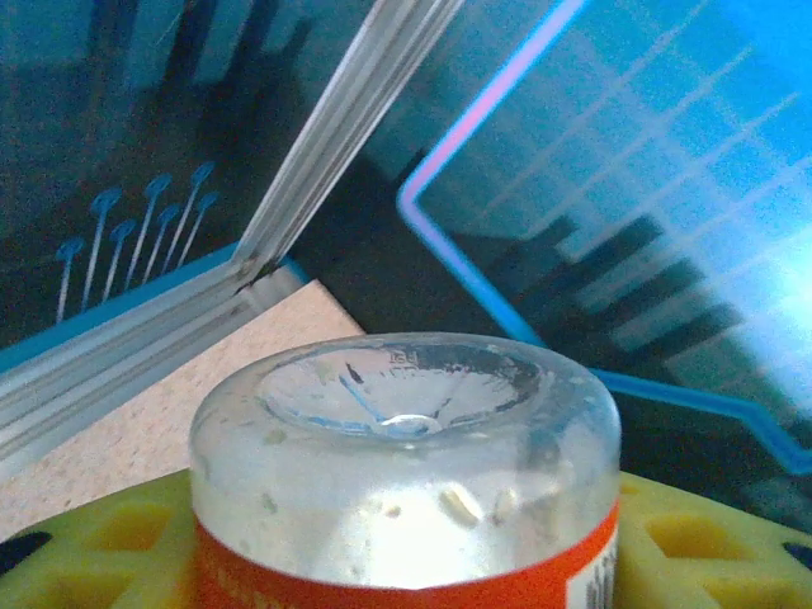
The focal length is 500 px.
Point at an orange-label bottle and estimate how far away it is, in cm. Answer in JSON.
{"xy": [406, 482], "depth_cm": 5.2}
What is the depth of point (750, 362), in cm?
36.2
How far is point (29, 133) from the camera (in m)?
0.217
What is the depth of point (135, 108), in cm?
25.2
